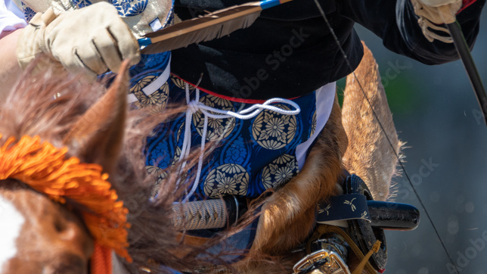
[request] how wide the white cord tie is in m? A rough figure will do.
[reply] Roughly 0.2 m.
[request] What's the distance between the white glove located at [80, 39] and the white cord tie located at [219, 116] in m? A rough figure will do.
[reply] Roughly 0.5 m.
[request] What does the white glove located at [80, 39] measure across in m? A rough figure will do.
[reply] Roughly 0.1 m.
